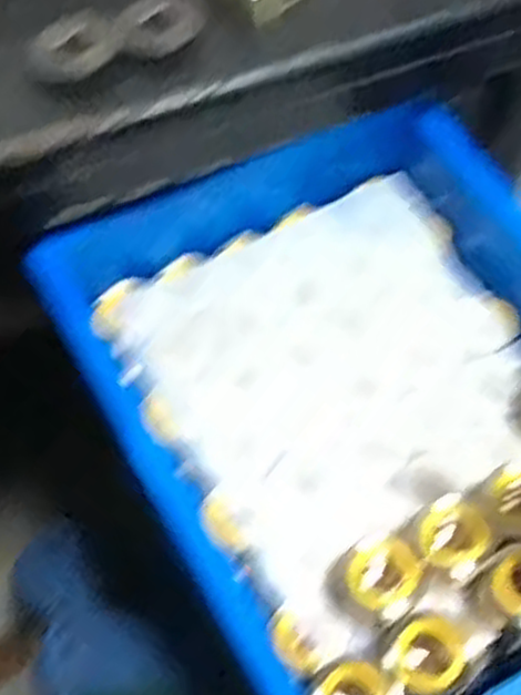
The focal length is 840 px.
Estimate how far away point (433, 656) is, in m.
0.388
